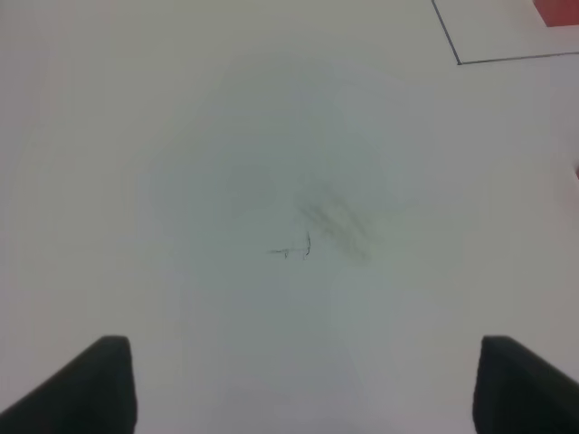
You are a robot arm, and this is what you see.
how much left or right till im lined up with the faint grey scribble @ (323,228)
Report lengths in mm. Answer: 20 mm right
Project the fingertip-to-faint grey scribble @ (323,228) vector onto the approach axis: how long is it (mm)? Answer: 270 mm
